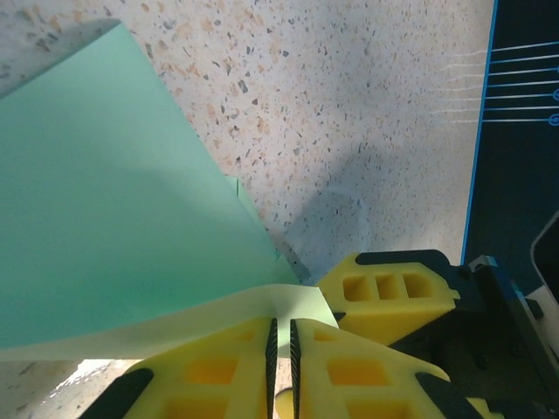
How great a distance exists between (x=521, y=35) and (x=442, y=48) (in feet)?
1.114

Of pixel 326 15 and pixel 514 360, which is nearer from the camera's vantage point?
pixel 514 360

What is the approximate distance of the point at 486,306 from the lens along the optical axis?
0.130m

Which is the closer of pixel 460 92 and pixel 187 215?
pixel 187 215

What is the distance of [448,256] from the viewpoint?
1.480 feet

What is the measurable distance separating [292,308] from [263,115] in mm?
72

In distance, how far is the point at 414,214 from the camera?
0.301m

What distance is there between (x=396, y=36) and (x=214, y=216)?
7.06 inches

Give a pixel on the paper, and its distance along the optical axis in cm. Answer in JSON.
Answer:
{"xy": [288, 305], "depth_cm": 9.2}

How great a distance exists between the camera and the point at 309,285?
0.564ft

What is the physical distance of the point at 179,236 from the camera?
0.345 feet

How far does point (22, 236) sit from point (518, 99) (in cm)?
65.3

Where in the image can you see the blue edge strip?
[476,154]

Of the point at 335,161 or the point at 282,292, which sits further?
the point at 335,161

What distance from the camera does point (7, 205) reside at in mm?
70

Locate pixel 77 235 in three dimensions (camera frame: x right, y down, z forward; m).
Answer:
(-0.049, 0.006, 0.081)

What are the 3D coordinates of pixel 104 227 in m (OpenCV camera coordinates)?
(-0.045, 0.005, 0.087)

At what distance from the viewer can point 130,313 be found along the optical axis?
0.308ft

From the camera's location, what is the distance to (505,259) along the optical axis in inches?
22.34
